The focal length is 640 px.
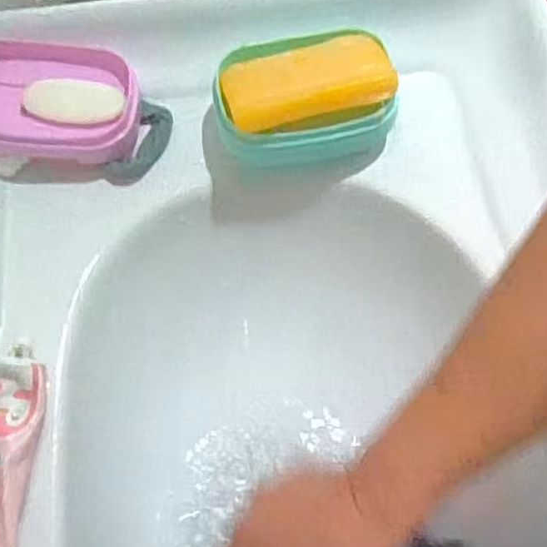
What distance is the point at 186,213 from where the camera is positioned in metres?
0.456

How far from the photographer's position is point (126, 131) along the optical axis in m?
0.437

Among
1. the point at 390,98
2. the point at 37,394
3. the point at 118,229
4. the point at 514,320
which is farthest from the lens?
the point at 118,229

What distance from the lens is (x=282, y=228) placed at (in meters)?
0.469

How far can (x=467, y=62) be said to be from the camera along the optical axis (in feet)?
1.560

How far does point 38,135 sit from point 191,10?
0.461 feet

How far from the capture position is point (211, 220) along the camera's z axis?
18.15 inches

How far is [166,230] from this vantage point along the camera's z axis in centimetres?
45.8

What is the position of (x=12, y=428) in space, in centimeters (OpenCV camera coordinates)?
(-15.0, 8.9, 36.2)

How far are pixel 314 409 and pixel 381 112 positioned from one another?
0.732ft

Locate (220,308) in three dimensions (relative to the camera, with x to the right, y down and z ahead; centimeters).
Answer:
(-4.0, 2.6, 48.1)

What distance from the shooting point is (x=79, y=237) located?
448 mm

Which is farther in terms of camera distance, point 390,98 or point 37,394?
point 390,98

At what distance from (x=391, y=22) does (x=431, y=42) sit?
0.033 m

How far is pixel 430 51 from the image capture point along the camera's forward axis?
47.6 cm

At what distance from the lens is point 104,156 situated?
431mm

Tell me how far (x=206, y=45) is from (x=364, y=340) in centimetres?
24.6

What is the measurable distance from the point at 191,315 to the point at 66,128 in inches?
6.20

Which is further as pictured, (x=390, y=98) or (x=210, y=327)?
(x=210, y=327)

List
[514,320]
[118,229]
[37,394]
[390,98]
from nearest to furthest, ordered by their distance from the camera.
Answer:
[514,320], [37,394], [390,98], [118,229]

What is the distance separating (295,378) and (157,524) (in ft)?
0.480

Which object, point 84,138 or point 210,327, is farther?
point 210,327

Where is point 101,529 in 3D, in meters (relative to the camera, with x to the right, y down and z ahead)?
(-0.119, 0.177, 0.434)
